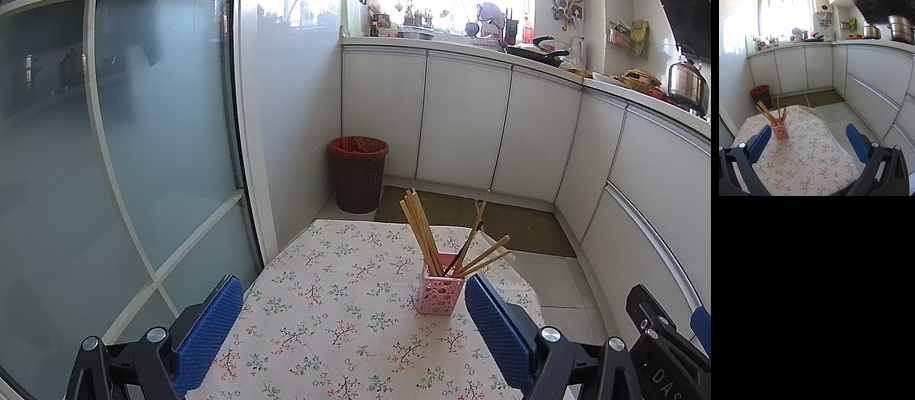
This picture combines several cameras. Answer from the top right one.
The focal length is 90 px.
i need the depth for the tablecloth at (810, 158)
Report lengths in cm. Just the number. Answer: 36
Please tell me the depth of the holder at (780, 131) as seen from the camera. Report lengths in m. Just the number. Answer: 0.43
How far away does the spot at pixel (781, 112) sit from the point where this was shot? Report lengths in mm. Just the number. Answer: 647
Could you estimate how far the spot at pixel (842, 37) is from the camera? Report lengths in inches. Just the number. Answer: 53
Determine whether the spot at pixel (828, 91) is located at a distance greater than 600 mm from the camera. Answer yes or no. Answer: Yes.
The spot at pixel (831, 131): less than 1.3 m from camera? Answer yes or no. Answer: Yes.
